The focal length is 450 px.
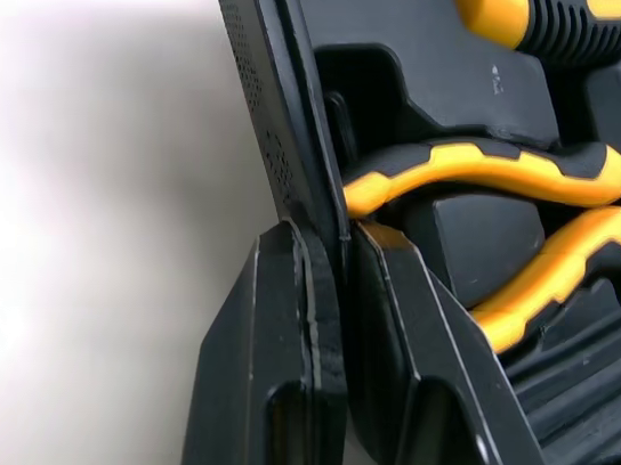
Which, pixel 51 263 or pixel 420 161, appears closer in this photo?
pixel 420 161

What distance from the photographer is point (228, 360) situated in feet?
0.195

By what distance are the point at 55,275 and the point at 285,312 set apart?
86mm

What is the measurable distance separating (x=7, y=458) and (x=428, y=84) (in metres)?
0.123

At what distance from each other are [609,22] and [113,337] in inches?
6.03

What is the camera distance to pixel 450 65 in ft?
0.315

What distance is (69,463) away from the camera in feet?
0.338

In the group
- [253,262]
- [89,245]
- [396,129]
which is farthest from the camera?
[89,245]

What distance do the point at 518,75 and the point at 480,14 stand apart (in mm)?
19

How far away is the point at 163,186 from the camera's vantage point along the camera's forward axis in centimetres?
14.0

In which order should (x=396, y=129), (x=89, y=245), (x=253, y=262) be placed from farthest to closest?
(x=89, y=245)
(x=396, y=129)
(x=253, y=262)

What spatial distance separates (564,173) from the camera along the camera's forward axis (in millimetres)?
107

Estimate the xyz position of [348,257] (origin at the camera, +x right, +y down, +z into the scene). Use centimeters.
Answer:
(0.7, 0.4, 7.8)

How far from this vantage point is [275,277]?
68 millimetres

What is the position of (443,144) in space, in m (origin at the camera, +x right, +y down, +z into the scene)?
(0.027, -0.018, 0.092)

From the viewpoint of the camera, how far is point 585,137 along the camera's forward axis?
123 millimetres

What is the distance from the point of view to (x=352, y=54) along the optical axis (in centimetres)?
8.7

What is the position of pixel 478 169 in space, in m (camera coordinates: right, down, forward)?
(0.036, -0.014, 0.096)

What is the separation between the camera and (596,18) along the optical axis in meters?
0.112

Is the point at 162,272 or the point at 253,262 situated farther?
the point at 162,272

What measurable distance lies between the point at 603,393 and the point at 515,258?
0.039m

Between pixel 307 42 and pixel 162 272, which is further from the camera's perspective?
pixel 162 272

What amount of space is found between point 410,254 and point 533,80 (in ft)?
0.223
